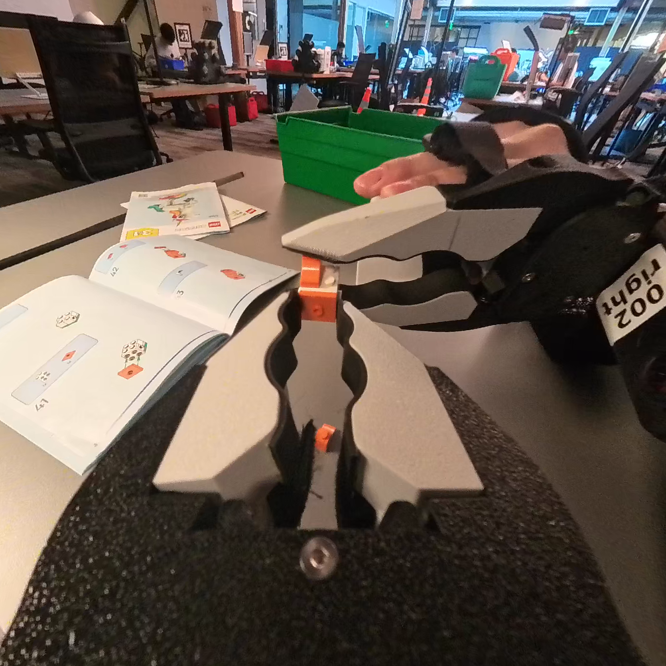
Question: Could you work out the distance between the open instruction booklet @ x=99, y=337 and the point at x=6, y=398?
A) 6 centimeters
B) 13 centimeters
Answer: A

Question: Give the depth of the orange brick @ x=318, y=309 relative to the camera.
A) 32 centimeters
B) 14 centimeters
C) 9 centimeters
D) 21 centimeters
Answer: B

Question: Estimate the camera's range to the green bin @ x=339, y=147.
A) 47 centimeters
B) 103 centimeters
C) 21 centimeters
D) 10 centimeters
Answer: A

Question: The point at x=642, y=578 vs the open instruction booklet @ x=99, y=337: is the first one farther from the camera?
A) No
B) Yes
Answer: A

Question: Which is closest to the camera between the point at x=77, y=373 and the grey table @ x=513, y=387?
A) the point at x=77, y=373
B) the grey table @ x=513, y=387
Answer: A

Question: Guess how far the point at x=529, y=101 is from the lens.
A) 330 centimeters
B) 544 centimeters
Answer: A

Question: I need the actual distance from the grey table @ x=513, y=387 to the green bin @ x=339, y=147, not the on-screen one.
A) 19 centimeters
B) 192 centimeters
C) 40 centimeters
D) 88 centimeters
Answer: C

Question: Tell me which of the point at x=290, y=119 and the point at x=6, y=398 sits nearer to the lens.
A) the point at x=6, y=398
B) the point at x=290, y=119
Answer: A

